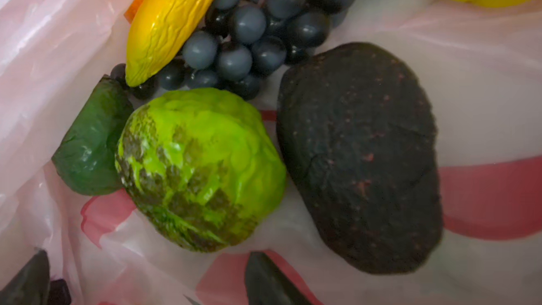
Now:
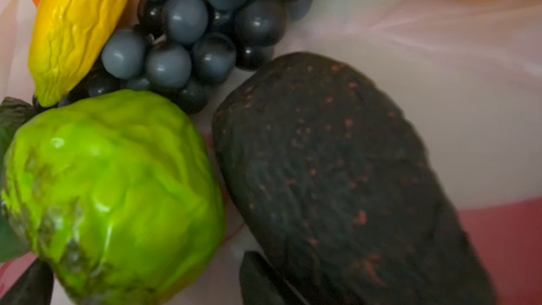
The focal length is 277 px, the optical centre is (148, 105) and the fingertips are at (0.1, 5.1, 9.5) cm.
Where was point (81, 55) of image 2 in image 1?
[170, 47]
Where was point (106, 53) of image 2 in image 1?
[186, 49]
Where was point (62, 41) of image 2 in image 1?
[160, 36]
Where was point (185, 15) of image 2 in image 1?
[249, 22]
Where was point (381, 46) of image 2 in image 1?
[406, 41]
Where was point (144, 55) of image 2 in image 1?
[216, 51]
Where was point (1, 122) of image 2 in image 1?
[104, 87]
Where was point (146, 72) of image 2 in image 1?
[217, 65]
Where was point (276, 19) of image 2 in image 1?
[321, 26]
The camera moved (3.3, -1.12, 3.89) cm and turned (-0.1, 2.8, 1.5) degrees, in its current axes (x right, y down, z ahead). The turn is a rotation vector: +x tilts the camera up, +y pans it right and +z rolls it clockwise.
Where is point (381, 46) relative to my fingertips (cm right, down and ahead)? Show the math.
Match in image 1: (406, 41)
Lens distortion: small
With the camera's turn undone = (406, 41) rotated by (0.1, -2.8, -1.5) degrees = (380, 37)
Disparity in y = 37 - 46 = -9 px, too small to triangulate
Depth by eye ≈ 11.2 cm
Right of the camera ≈ 9.5 cm
Down from the camera ≈ -2.2 cm
Offset = (right, down, depth) - fingertips = (9.5, -2.2, 11.2) - (0.1, 5.1, 9.5) = (9.4, -7.3, 1.7) cm
Would closing now pinch that exact spot? no
